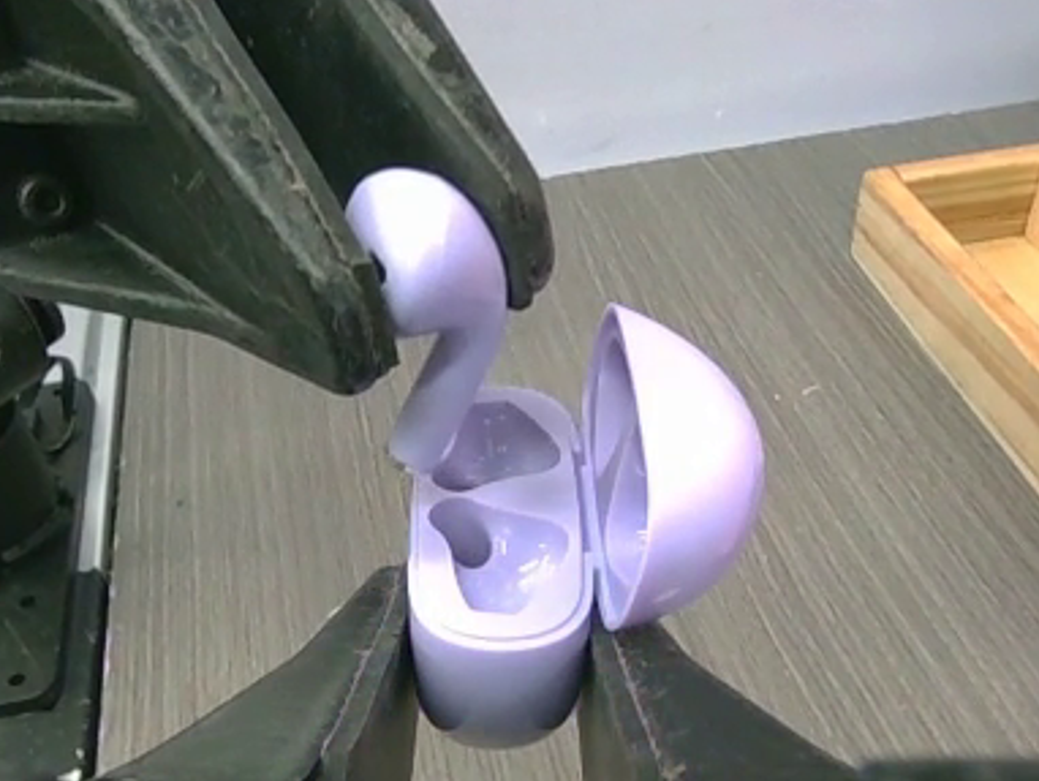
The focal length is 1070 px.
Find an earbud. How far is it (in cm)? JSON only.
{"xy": [422, 229], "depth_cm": 9.8}
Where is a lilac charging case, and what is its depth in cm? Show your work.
Location: (548, 523)
Opposite edges: (414, 653), (722, 373)
Size in pixels = sqrt((722 - 414)^2 + (653 - 373)^2) = 416 px
Physical size ≈ 4.5 cm
Distance = focal length * physical size / size in pixels = 1070 * 4.5 / 416 = 11.6 cm
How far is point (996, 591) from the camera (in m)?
0.422
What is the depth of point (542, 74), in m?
0.701
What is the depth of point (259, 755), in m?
0.084
